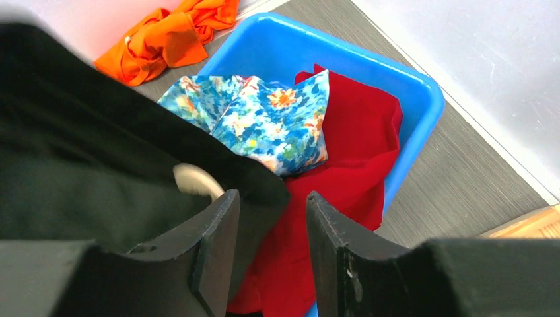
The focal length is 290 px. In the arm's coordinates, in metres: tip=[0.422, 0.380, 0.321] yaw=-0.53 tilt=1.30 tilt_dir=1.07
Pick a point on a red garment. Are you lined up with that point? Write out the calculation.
Red garment: at (364, 113)
Spot straight below the gripper: (286, 239)
Error right in the image ≈ 0.107 m
Error up in the image ≈ 0.175 m
Image right, in the arm's axes = (cos(yaw), sin(yaw)) = (cos(-0.53), sin(-0.53)) = (0.863, -0.506)
Image up, in the arm's axes = (-sin(yaw), cos(yaw)) = (0.506, 0.863)
Move = error right * image right + error up * image up = 0.107 * (0.863, -0.506) + 0.175 * (0.506, 0.863) = (0.181, 0.097) m
Goal = tip + move = (0.422, 0.380) + (0.181, 0.097) = (0.603, 0.477) m
Length of the move = sqrt(0.181^2 + 0.097^2) = 0.205 m
Lined up (within 0.02 m)? 0.205 >= 0.02, so no
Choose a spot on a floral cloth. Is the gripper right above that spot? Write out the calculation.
Floral cloth: at (263, 115)
Spot straight below the gripper: (286, 239)
Error right in the image ≈ -0.025 m
Error up in the image ≈ 0.143 m
Image right, in the arm's axes = (cos(yaw), sin(yaw)) = (cos(-0.53), sin(-0.53)) = (0.863, -0.506)
Image up, in the arm's axes = (-sin(yaw), cos(yaw)) = (0.506, 0.863)
Move = error right * image right + error up * image up = -0.025 * (0.863, -0.506) + 0.143 * (0.506, 0.863) = (0.051, 0.136) m
Goal = tip + move = (0.422, 0.380) + (0.051, 0.136) = (0.473, 0.516) m
Length of the move = sqrt(0.051^2 + 0.136^2) = 0.145 m
Lined up (within 0.02 m)? 0.145 >= 0.02, so no
